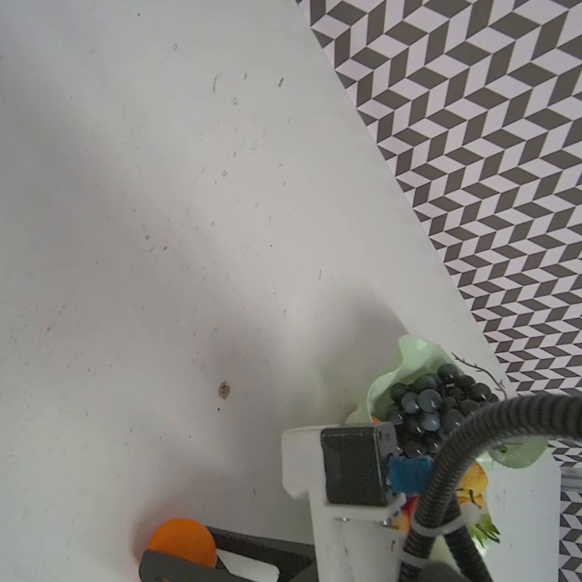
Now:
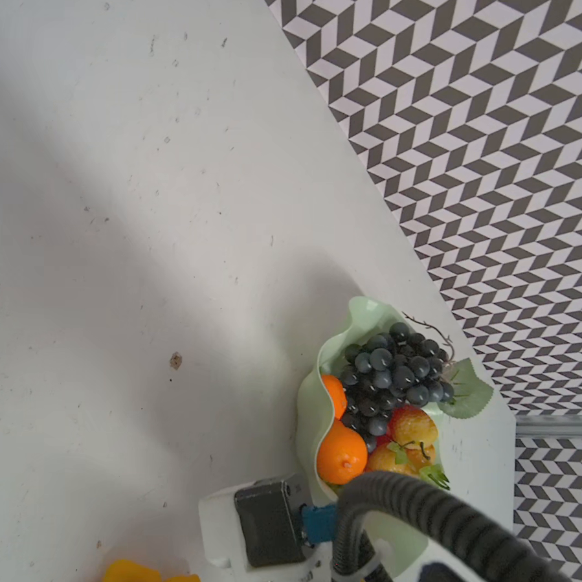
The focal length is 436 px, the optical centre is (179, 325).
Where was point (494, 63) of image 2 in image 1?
[552, 108]
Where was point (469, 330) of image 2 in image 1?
[514, 374]
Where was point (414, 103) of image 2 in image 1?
[466, 144]
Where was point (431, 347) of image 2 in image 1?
[483, 391]
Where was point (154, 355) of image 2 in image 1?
[203, 383]
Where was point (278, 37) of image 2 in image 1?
[331, 76]
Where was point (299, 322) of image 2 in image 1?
[344, 357]
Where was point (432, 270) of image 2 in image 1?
[477, 311]
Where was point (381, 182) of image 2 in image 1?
[428, 221]
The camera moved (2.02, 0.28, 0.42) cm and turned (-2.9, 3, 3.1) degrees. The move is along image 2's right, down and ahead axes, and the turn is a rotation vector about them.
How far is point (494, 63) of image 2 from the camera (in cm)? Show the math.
In image 1: (552, 108)
Lens distortion: small, but non-square pixels can throw off triangulation
Depth ≈ 43.6 cm
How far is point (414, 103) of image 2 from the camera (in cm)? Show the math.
In image 1: (466, 144)
Lens distortion: small, but non-square pixels can throw off triangulation
Depth ≈ 48.9 cm
